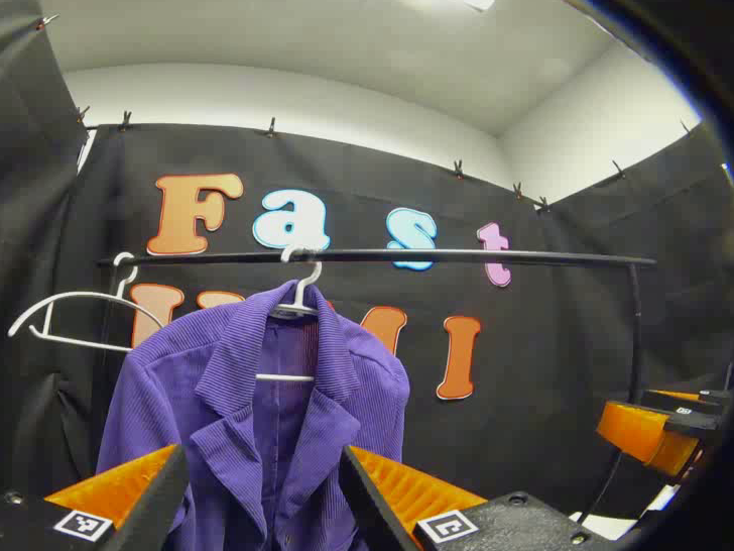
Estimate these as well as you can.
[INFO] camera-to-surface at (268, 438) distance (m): 0.358
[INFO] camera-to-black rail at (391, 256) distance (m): 0.411
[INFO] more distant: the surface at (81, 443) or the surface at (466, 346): surface at (466, 346)
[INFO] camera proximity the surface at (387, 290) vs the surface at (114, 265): surface at (114, 265)
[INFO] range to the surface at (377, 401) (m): 0.393
